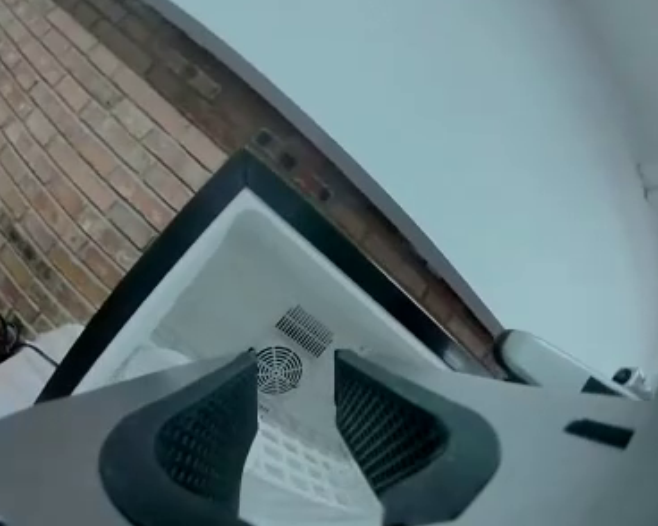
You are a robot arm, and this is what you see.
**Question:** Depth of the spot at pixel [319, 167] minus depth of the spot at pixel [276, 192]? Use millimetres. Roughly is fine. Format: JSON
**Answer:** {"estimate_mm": 427}

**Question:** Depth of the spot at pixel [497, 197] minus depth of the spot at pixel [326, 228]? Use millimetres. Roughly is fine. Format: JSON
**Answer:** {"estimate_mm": 430}

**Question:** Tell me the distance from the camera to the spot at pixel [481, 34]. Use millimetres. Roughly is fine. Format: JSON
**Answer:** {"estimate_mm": 556}

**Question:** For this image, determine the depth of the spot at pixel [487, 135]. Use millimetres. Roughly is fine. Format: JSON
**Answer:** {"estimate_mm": 585}

